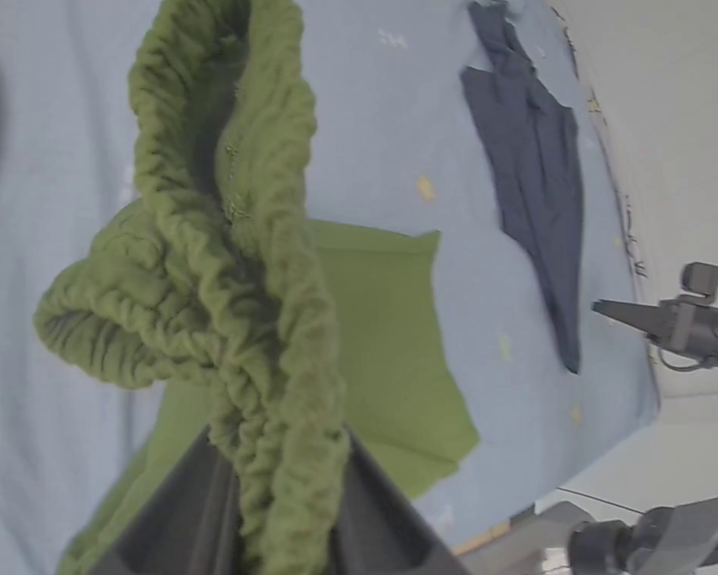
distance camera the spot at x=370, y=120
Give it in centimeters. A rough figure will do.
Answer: 46
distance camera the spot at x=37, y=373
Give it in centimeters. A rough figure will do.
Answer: 23
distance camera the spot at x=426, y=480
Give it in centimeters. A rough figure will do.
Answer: 40
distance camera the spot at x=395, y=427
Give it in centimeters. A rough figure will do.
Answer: 39
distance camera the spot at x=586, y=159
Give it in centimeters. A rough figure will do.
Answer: 83
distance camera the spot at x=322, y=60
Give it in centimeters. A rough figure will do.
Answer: 43
